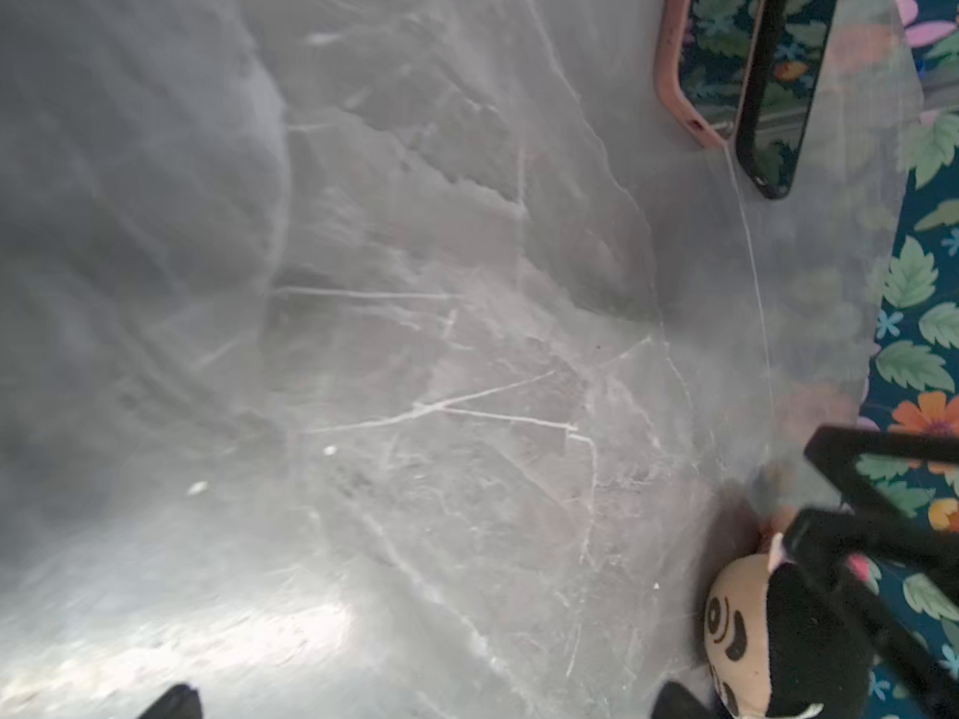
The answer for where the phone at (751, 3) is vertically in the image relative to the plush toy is up.
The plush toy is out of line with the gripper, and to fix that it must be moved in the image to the left.
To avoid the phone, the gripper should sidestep left.
